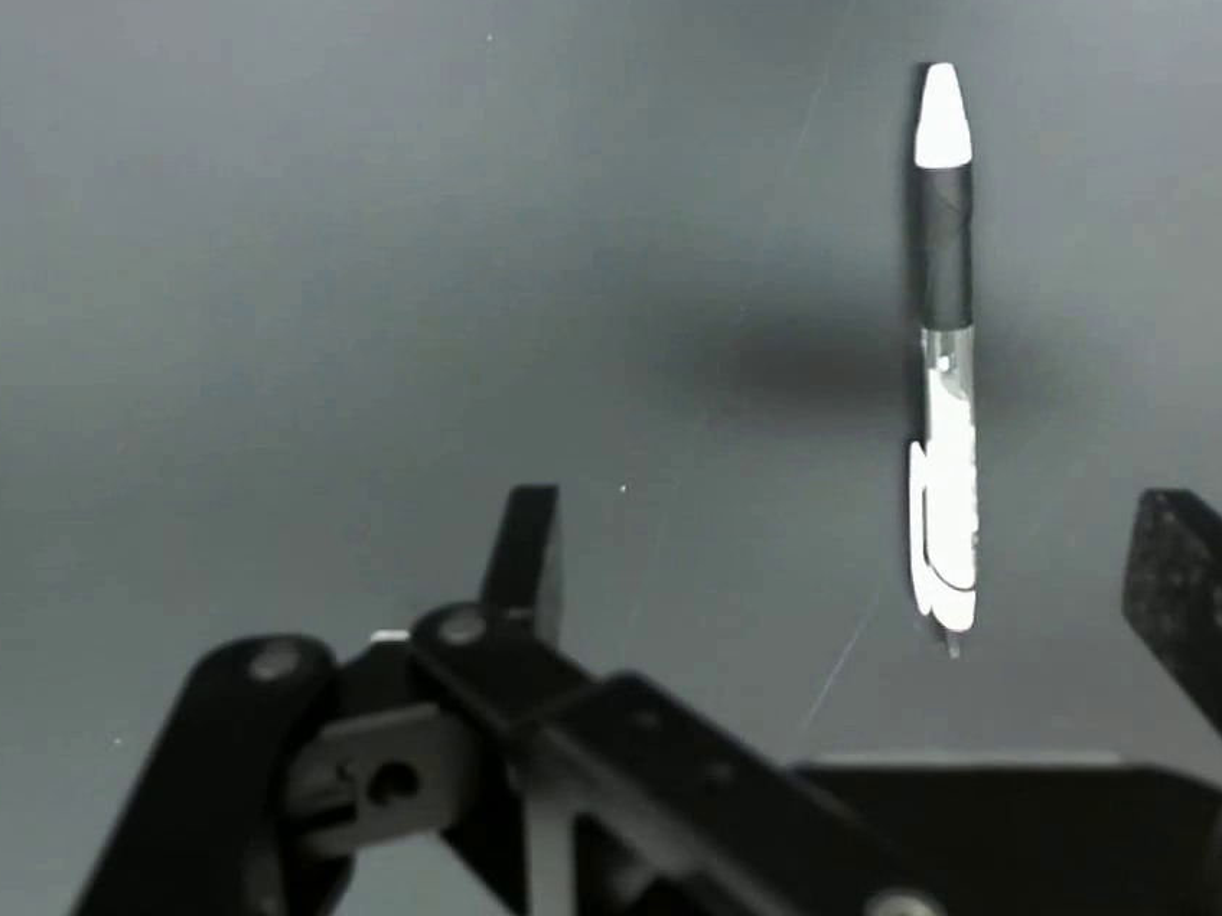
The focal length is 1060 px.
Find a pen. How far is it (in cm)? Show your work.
Pixel: (945, 517)
Edges: (943, 64), (943, 628)
Span in pixels = 628 - 64 = 564 px
Physical span ~ 13.3 cm
Distance from the camera = focal length * physical span / span in pixels = 1060 * 13.3 / 564 = 25.0 cm
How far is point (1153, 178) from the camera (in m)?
0.218
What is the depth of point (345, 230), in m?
0.239
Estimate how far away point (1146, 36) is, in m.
0.207
